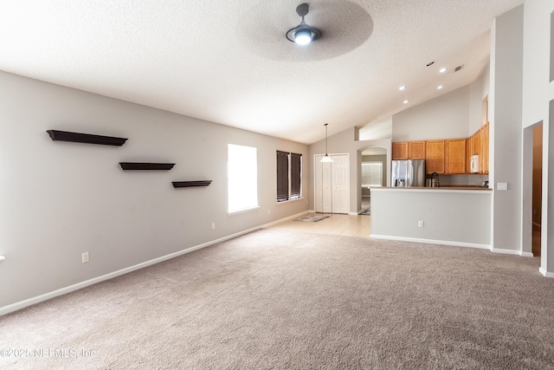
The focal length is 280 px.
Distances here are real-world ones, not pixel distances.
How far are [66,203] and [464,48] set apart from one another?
21.0 feet

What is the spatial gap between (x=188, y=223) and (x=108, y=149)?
175cm

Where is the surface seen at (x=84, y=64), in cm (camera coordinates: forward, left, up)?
(280, 196, 123)

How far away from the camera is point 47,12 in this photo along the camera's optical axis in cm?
213

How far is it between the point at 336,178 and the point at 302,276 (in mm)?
5928

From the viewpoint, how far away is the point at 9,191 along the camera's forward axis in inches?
108

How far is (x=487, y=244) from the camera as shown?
4727mm

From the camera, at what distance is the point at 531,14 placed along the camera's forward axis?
3.85 metres

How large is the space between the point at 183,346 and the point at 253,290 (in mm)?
1108

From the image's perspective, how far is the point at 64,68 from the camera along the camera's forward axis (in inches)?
110

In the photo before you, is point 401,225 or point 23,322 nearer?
point 23,322

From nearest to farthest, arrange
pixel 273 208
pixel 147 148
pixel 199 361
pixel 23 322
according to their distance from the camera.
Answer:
pixel 199 361 < pixel 23 322 < pixel 147 148 < pixel 273 208

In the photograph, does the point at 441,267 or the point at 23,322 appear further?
the point at 441,267

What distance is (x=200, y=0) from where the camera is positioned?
7.79 ft

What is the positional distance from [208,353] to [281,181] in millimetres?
6003

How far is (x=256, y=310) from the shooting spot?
2.66 m

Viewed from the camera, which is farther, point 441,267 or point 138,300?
point 441,267

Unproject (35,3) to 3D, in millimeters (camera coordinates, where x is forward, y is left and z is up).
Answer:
(2039, 1786, 1340)

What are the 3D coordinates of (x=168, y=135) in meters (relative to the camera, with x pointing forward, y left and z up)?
(4.35, 1.72, 0.78)

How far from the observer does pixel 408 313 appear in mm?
2570

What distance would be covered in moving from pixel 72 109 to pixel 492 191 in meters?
6.10

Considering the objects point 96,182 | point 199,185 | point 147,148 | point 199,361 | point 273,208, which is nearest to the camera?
point 199,361

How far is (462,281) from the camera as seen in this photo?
3330 millimetres
